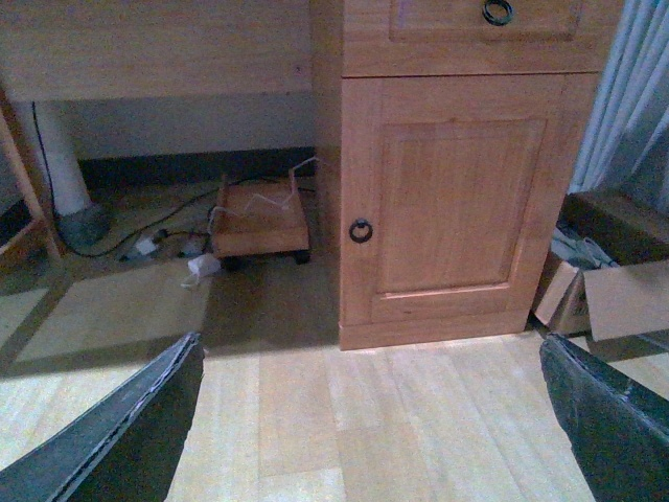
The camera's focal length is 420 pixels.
- lens-to-point at x=335, y=320 distance: 97 centimetres.
- the cabinet door seen at x=460, y=200 depth value: 72 centimetres.
- relative depth the point at x=402, y=335 wrt the point at x=395, y=162: 15 centimetres.
- camera proximity the point at x=100, y=480 vs the point at x=330, y=392: The point at x=100, y=480.
- camera-nearest of the point at x=30, y=454 and the point at x=312, y=346: The point at x=30, y=454.
- straight-line distance the point at x=100, y=480 to the cabinet door seen at x=460, y=200: 72 centimetres.
